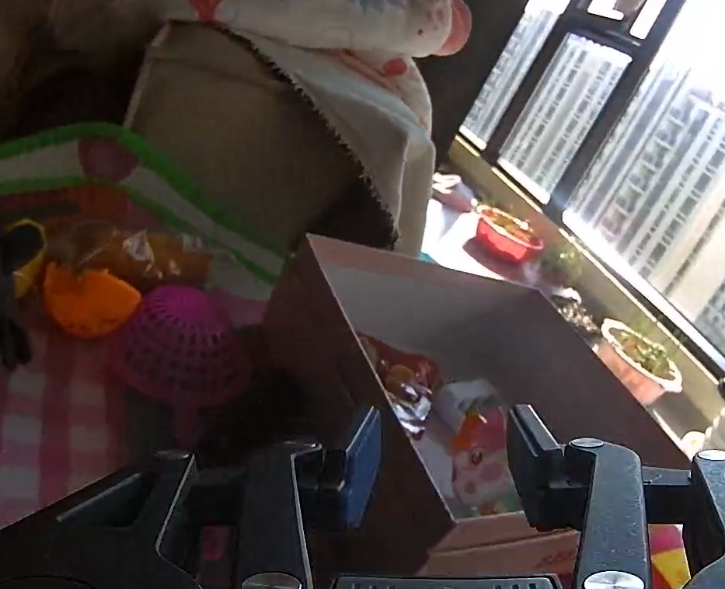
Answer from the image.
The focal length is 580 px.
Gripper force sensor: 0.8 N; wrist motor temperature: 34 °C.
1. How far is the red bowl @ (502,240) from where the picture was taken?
2420 millimeters
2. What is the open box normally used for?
Storing or carrying things
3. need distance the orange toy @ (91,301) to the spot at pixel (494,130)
3343 millimeters
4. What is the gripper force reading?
The gripper force sensor reads 0.8 N.
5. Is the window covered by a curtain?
No, the window glass is uncovered and buildings can be seen outside.
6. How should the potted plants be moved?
Keep each pot upright and hold it by its sides so no soil spills.
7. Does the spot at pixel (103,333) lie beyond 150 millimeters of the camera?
Yes
